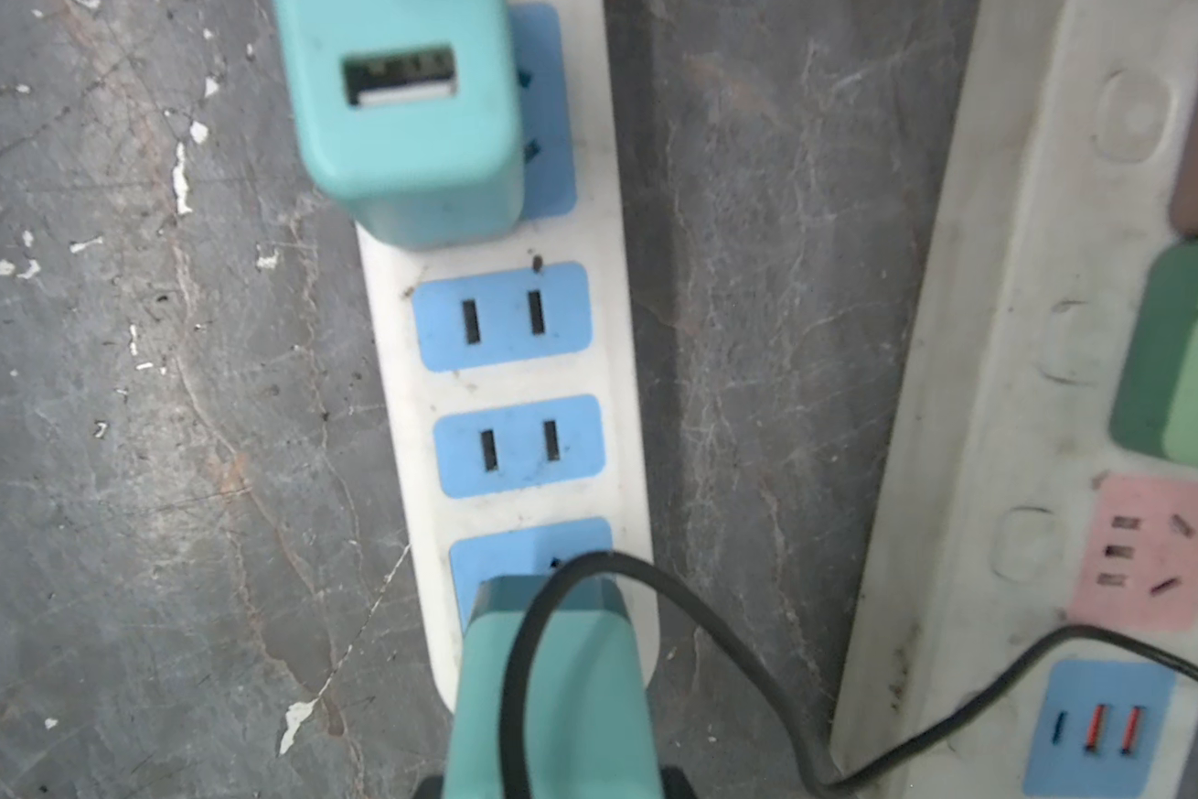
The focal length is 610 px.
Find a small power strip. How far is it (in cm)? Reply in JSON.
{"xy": [502, 323], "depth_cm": 11.8}
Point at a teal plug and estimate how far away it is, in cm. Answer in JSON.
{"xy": [392, 14], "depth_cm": 6.6}
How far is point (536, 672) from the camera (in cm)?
8.4
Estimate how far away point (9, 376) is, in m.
0.14
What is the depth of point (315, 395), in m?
0.15
